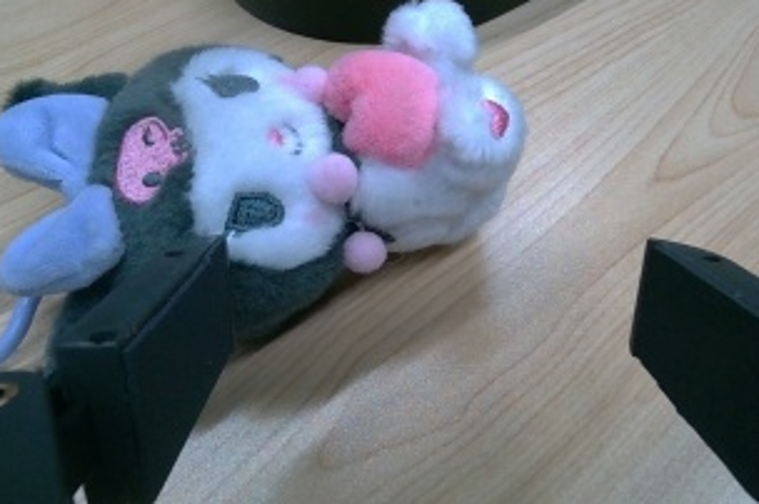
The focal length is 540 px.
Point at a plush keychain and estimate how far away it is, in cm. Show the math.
Location: (340, 165)
Endpoints: (18, 235), (523, 135)
Apparent span = √((523 - 18)² + (235 - 135)²) = 515 px
Real span ≈ 10.8 cm
Depth = focal length × real span / apparent span = 540 × 10.8 / 515 = 11.3 cm
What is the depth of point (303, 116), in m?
0.121
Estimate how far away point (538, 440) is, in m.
0.121
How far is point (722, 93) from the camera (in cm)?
18.8
